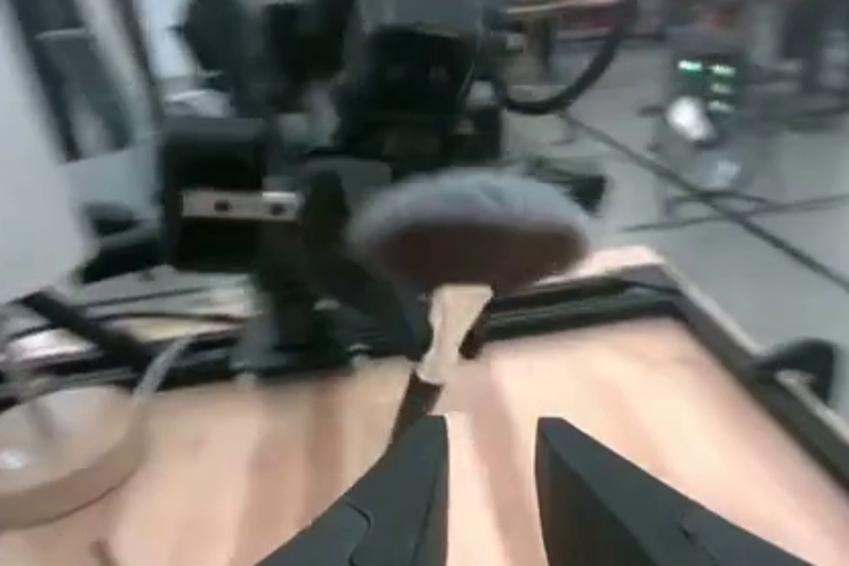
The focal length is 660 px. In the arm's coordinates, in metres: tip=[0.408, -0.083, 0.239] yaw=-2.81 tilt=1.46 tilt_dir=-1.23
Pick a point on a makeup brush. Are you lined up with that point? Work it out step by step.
Makeup brush: at (469, 231)
Spot straight below the gripper: below the picture
Gap right in the picture ≈ 0.001 m
Gap up in the picture ≈ 0.079 m
Picture right, in the arm's axes = (cos(yaw), sin(yaw)) = (cos(-2.81), sin(-2.81)) = (-0.946, -0.326)
Picture up, in the arm's axes = (-sin(yaw), cos(yaw)) = (0.326, -0.946)
Move = gap right * picture right + gap up * picture up = 0.001 * (-0.946, -0.326) + 0.079 * (0.326, -0.946) = (0.025, -0.075) m
Target = tip + move = (0.408, -0.083) + (0.025, -0.075) = (0.433, -0.158) m
Distance to move = sqrt(0.025^2 + (-0.075)^2) = 0.079 m
Lined up (within 0.02 m)? 0.079 >= 0.02, so no
